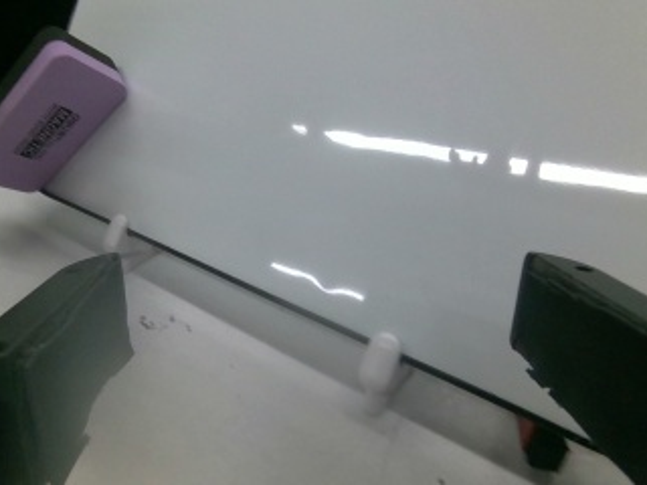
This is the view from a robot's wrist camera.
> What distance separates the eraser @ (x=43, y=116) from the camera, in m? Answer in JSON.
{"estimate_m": 0.24}
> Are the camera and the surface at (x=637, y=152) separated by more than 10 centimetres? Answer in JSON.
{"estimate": true}
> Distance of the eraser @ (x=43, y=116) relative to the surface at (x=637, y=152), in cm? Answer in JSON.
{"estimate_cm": 28}
